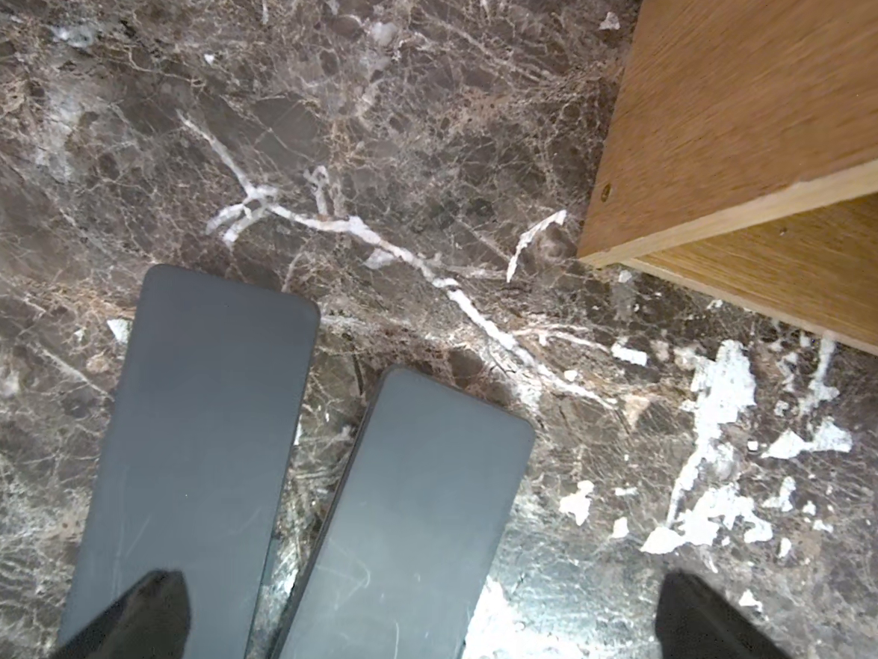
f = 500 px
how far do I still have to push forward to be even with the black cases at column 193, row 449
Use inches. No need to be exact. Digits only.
3

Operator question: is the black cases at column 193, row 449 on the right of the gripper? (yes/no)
No.

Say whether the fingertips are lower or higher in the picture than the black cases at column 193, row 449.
Lower.

